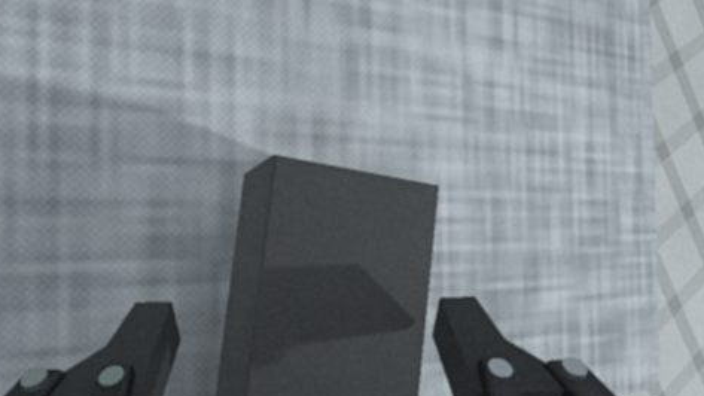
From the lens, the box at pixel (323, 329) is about 10.8 centimeters away.
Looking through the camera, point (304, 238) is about 10.8 centimeters away.
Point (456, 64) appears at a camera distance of 18.3 centimeters.
